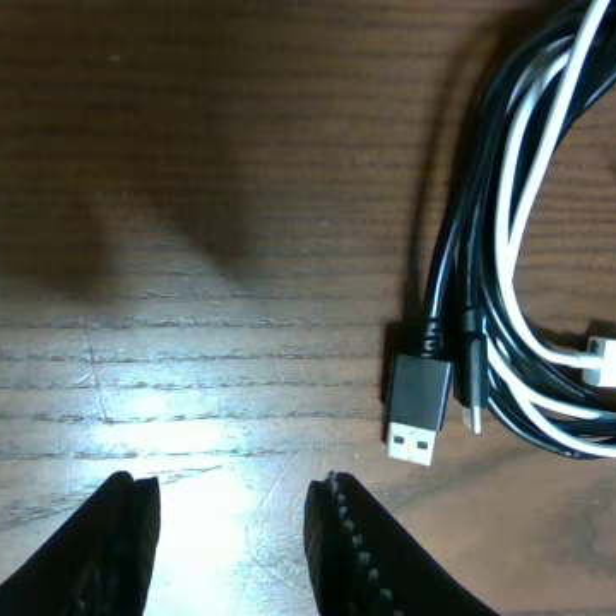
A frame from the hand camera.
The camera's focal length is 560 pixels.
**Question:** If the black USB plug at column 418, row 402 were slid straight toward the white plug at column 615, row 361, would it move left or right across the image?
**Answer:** right

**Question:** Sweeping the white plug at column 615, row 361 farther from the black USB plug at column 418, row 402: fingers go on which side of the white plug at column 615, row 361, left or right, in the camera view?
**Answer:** left

